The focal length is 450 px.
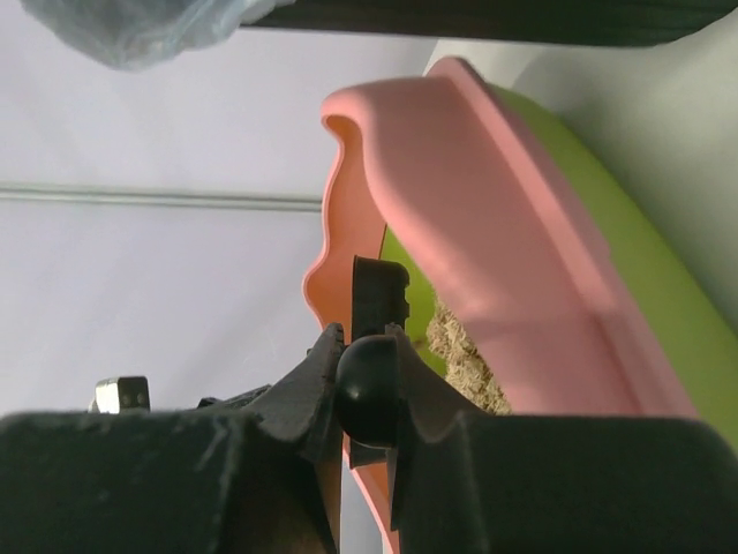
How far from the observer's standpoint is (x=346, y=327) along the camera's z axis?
1.418 feet

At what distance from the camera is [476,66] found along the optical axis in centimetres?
42.6

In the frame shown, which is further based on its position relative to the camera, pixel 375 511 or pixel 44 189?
pixel 44 189

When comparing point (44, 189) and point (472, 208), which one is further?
point (44, 189)

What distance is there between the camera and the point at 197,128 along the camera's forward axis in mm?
718

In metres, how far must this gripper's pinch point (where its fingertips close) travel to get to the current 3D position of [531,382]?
0.056

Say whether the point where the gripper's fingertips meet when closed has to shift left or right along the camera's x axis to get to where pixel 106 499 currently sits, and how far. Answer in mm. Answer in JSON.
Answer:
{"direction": "left", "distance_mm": 17}

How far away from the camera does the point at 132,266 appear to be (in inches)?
34.40

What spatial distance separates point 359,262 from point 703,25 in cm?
18.7

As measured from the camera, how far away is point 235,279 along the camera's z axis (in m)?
0.916

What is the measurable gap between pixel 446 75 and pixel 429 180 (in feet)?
0.378

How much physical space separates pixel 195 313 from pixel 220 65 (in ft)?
1.565

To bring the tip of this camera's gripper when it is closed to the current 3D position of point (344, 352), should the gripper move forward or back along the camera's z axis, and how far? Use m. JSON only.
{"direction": "back", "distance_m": 0.039}

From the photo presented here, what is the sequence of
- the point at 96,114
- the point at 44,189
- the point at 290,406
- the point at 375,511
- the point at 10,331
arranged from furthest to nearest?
the point at 44,189, the point at 10,331, the point at 96,114, the point at 375,511, the point at 290,406

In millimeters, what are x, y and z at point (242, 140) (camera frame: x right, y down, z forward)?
(-216, -236, 755)

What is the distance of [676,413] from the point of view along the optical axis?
12.8 cm

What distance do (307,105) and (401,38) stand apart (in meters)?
0.184

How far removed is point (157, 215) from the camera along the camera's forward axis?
0.912 meters

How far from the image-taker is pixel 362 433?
102 millimetres

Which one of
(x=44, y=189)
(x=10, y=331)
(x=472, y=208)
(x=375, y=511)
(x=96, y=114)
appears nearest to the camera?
(x=472, y=208)

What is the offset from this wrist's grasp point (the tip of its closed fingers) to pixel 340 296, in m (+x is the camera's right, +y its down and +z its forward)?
(-0.028, -0.002, 0.290)

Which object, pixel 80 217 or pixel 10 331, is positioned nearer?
pixel 10 331

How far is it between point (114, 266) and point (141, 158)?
22.1 cm

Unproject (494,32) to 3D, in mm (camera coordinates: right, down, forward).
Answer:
(55, -111, 200)

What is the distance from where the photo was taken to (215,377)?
85.5 cm

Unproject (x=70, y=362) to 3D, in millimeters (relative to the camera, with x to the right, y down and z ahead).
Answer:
(-541, 149, 802)

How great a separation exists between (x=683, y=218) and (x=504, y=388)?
0.134 metres
